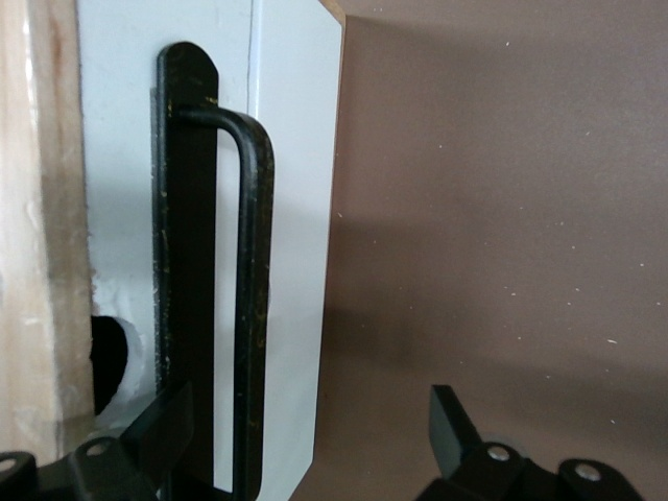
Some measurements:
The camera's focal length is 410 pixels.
**Question:** Please say whether the handle at 251,293 lies to the right of the robot's hand.
**Answer:** No.

**Question:** vertical gripper-frame offset to the handle at 251,293?
**Answer:** 5.0 centimetres up.

**Question:** How far off is the handle at 251,293 from whoever took this picture?
**Answer:** Roughly 14.3 centimetres.

